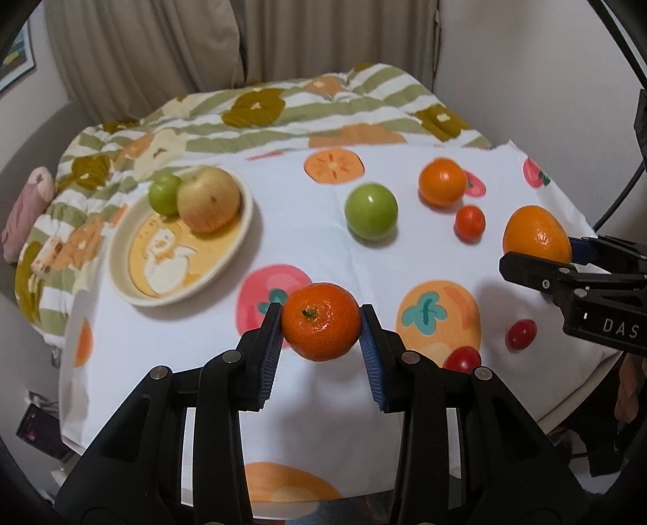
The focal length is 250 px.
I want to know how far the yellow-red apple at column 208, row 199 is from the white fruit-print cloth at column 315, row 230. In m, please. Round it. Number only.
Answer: 0.12
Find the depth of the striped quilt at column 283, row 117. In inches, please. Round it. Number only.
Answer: 30
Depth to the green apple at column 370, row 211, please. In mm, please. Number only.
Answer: 222
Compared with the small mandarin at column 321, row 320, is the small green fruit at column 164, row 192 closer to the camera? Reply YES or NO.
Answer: NO
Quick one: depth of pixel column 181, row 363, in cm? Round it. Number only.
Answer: 18
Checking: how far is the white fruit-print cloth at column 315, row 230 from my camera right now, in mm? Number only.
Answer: 264
